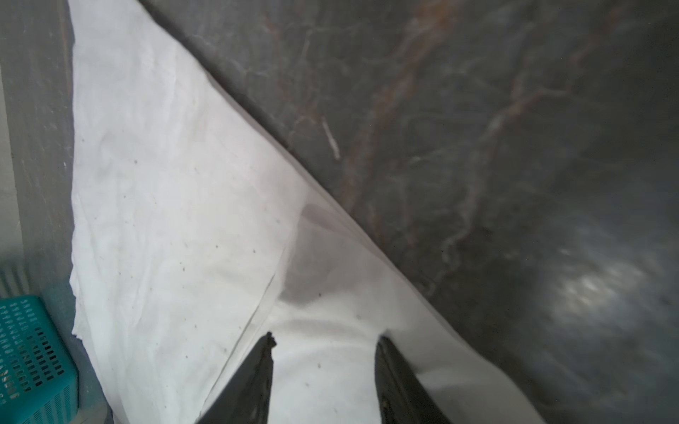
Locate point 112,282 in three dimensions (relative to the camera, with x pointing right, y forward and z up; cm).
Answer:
(-19.7, 22.0, -6.1)

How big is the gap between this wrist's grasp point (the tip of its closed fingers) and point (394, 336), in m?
0.03

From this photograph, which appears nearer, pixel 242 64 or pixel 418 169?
pixel 418 169

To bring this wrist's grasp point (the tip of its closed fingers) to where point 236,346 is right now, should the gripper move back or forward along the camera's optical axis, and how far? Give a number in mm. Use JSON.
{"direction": "forward", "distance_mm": 40}

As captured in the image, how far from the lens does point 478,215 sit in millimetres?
70

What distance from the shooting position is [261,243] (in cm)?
11.1

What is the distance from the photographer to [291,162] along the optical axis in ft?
0.32

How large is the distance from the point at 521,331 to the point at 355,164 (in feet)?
0.23

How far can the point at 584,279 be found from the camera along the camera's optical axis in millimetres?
61

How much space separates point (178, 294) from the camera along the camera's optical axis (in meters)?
0.15

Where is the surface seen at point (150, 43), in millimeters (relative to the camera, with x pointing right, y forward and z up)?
(-88, 120, 80)

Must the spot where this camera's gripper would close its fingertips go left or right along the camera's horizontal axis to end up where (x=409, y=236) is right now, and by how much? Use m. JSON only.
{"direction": "right", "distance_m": 0.030}

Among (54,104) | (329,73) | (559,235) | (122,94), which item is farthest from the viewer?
(54,104)

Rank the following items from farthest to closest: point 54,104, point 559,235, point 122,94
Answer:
point 54,104, point 122,94, point 559,235

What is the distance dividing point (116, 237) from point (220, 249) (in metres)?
0.14

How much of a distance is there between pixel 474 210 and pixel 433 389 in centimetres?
6.3

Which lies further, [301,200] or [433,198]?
[301,200]

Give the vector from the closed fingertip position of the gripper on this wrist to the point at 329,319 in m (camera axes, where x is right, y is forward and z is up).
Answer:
(0.003, 0.008, 0.007)

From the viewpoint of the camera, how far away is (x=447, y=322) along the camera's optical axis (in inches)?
3.21

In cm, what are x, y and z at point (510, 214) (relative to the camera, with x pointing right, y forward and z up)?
(5.2, 6.6, -0.1)

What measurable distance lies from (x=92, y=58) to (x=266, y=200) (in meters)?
0.16

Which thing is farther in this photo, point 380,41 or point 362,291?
point 362,291

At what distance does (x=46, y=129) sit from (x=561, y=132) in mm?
382

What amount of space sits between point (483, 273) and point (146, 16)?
0.18 metres

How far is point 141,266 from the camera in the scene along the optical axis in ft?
0.57

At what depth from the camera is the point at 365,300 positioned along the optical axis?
93 millimetres

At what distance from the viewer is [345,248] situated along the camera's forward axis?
0.307 feet
